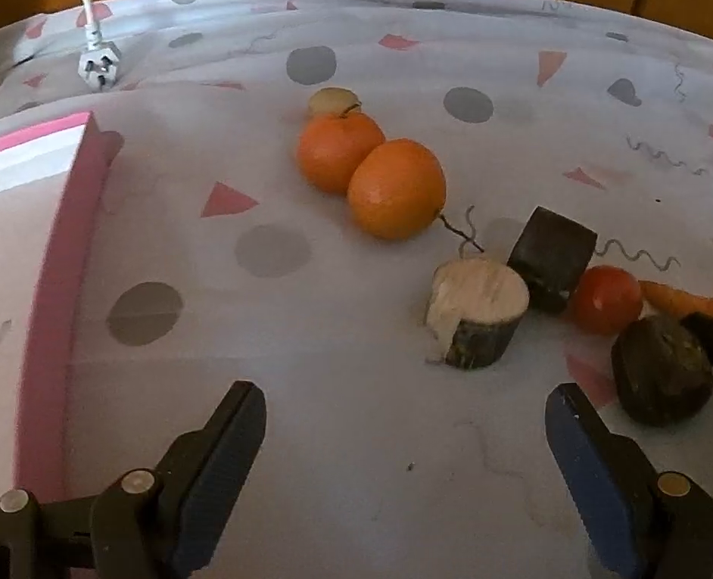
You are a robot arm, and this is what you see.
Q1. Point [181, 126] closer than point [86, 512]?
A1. no

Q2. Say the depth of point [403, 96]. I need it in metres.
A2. 0.263 meters

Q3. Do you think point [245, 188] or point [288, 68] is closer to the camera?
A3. point [245, 188]

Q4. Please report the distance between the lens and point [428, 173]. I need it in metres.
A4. 0.174 meters

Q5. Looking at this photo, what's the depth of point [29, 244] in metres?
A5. 0.178 meters

